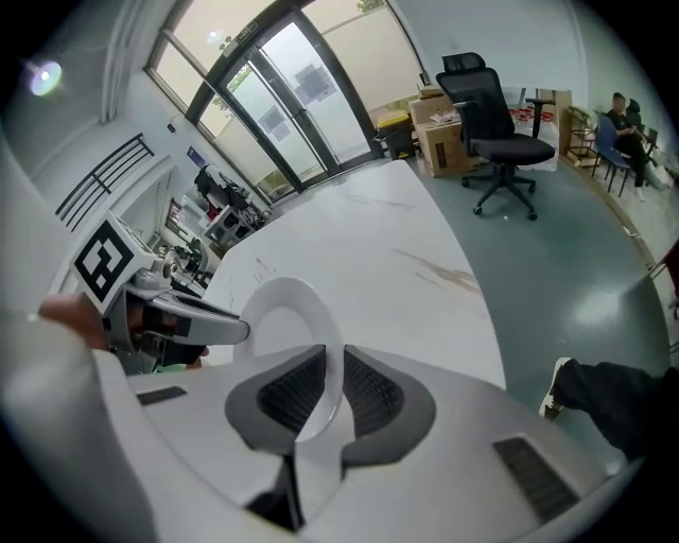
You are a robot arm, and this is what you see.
Quick one: depth of the spot at (x=275, y=272)? In meters, please. Tell me briefly.
Around 0.291 metres.
What distance separates the plate located at (x=290, y=317) from the camera? In meters, please. Tell me briefly.
Estimated at 0.144 metres.
The spot at (x=385, y=342) — depth? In meters, please. Tell me briefly.
Roughly 0.131 metres.
Kindly provide the distance between the spot at (x=393, y=275) and the plate located at (x=290, y=317). In meters, please. Tell me briefly.
Roughly 0.112 metres in a straight line.
Which of the two, the spot at (x=393, y=275) or the spot at (x=192, y=219), is further from the camera? Tell me briefly.
The spot at (x=192, y=219) is farther.
whats closer to the camera the spot at (x=454, y=140) or the spot at (x=199, y=343)
Tell me briefly.
It's the spot at (x=199, y=343).
depth of the spot at (x=250, y=193)
In meters, please. Tell me briefly.
Maybe 2.716 metres.
